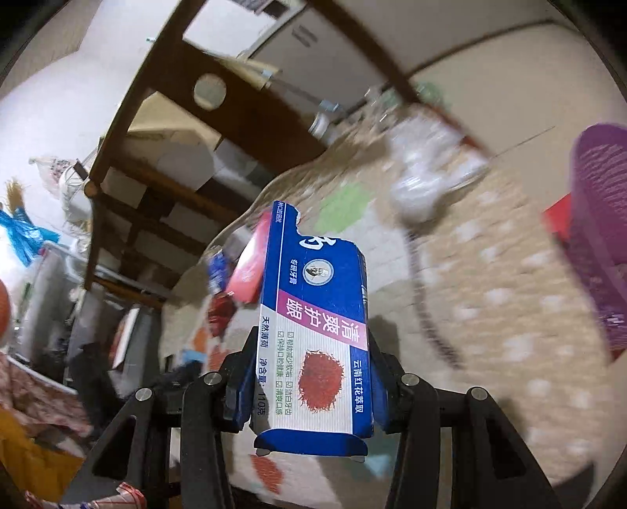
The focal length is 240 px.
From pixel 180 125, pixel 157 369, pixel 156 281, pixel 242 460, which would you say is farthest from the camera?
pixel 157 369

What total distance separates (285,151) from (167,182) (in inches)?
8.07

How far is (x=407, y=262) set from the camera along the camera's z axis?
0.579 feet

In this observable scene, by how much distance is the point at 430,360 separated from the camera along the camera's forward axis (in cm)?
13.1

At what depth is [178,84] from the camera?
216 millimetres

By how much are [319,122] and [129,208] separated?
69.4 centimetres

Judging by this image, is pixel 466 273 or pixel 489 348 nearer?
pixel 489 348

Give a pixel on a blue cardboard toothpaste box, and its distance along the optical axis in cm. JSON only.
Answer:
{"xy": [314, 337], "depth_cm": 9.9}

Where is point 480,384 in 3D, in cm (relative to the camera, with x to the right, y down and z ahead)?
(9.7, 6.5, 9.9)

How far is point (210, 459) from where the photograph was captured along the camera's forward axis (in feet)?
0.140

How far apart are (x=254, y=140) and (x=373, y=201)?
188 millimetres

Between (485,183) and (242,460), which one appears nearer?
(485,183)

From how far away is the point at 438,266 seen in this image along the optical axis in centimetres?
15.4

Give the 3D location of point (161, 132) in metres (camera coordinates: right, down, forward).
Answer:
(-0.234, -0.220, 0.286)

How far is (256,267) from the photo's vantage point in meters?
0.316

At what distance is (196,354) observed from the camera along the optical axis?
0.417 m

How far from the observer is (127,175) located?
293 millimetres

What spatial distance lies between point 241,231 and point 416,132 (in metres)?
0.305

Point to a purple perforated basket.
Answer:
(600, 243)
